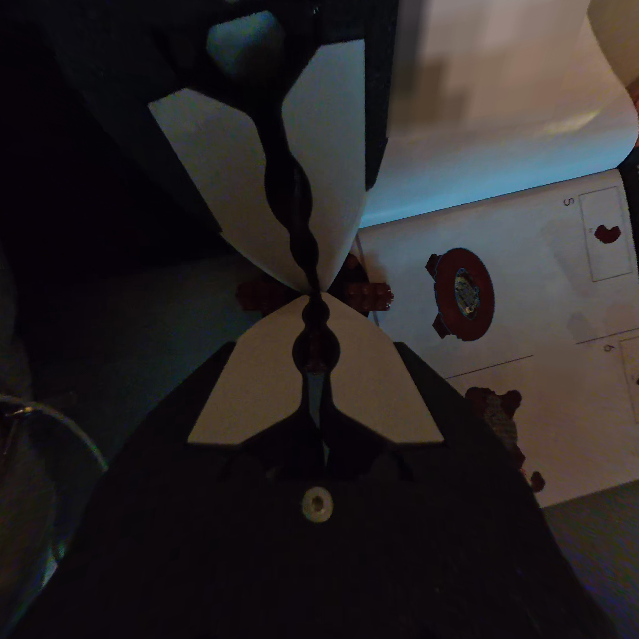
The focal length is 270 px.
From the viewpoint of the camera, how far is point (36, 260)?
141 millimetres

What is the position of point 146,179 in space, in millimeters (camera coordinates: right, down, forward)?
(-90, -73, 140)

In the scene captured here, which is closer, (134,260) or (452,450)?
(452,450)

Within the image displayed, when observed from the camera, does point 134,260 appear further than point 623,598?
No

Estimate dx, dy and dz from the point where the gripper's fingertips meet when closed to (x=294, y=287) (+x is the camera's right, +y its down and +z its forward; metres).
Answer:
(-0.011, -0.006, -0.012)

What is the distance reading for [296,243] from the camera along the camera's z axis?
12.1 centimetres

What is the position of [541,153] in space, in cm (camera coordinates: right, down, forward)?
(13.3, -9.9, 16.0)

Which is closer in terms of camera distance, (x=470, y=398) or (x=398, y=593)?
(x=398, y=593)

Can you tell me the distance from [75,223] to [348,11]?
0.509ft

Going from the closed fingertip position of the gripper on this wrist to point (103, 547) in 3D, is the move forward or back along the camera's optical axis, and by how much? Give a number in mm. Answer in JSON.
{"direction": "back", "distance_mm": 96}

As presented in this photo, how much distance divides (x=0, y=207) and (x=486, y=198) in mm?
265

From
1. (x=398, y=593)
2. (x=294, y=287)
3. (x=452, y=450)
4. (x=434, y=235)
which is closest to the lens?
(x=398, y=593)

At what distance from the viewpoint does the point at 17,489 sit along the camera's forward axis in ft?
0.406

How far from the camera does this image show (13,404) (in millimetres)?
131

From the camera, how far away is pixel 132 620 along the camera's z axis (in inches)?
1.47

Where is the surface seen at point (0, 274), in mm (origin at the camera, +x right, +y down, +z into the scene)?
(-161, -23, 135)

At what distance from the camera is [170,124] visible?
7.7cm

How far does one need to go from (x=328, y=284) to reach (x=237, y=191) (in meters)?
0.058

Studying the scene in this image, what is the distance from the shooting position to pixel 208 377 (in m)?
0.081

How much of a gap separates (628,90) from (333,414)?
0.875 feet

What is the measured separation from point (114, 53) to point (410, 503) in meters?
0.120

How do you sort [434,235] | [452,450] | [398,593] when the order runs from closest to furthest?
[398,593] → [452,450] → [434,235]

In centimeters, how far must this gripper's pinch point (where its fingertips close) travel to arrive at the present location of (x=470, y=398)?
11.4

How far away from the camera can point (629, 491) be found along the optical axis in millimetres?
174

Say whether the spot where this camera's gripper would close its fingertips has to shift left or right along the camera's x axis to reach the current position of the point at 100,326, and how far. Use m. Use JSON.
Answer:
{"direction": "left", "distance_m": 0.123}

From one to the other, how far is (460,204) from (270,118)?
0.410ft

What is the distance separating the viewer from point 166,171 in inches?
3.33
